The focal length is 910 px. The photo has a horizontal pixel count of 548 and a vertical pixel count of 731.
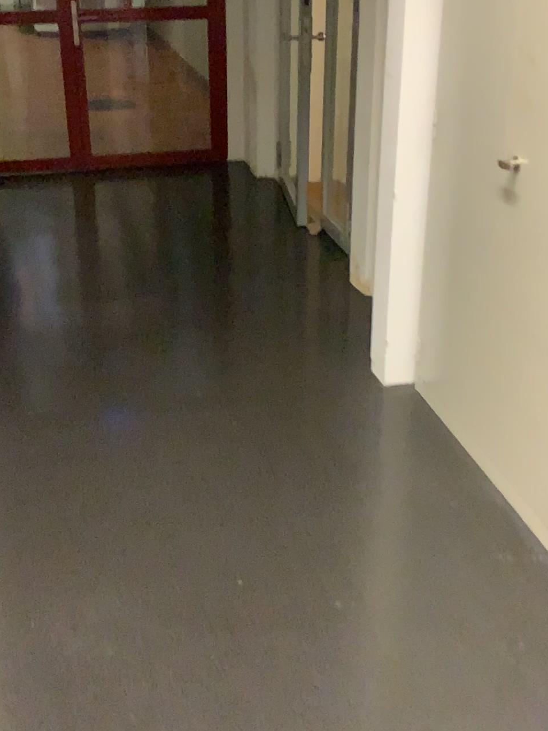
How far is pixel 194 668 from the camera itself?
6.94ft

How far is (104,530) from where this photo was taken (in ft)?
8.43

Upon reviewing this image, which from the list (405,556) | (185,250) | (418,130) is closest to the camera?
(405,556)

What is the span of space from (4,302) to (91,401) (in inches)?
43.1

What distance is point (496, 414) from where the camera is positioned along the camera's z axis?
8.85 feet

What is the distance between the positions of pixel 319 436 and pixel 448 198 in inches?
34.6

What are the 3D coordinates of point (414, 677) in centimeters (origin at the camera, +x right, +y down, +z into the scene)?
(31, 69, 210)

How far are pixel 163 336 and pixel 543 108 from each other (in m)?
1.99

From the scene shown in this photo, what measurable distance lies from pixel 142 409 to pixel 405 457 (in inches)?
36.6

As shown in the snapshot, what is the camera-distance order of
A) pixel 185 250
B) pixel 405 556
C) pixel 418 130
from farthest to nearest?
pixel 185 250 > pixel 418 130 > pixel 405 556

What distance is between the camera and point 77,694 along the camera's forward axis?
2042 millimetres

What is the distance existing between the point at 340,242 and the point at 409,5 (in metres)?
2.15

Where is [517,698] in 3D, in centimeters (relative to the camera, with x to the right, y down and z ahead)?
(53, 72, 206)

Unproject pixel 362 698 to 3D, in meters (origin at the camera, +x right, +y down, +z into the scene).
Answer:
(0.19, 0.72, 2.05)

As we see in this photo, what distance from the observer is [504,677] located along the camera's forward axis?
211cm

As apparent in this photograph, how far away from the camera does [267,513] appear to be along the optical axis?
8.72ft

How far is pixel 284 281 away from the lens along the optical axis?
4375 millimetres

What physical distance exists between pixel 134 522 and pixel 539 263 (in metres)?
1.31

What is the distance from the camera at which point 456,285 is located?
113 inches

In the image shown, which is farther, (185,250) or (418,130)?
(185,250)

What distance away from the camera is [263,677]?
2.10m

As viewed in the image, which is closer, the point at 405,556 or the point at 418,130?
the point at 405,556
